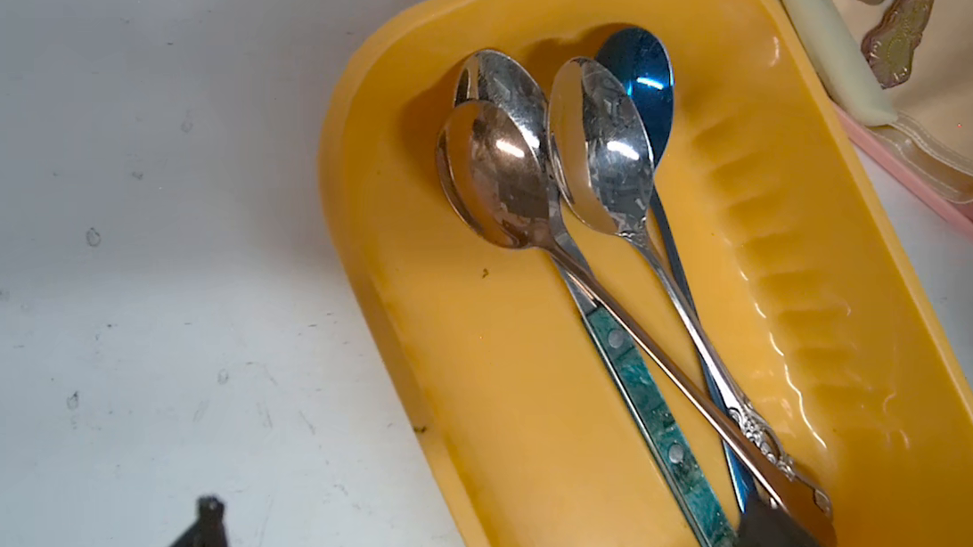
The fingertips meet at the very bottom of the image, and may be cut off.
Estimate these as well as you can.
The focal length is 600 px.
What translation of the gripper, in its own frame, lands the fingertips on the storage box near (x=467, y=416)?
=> 0.6 centimetres left, 7.7 centimetres down, 9.7 centimetres forward
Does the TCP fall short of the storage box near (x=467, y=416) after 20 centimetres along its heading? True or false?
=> False
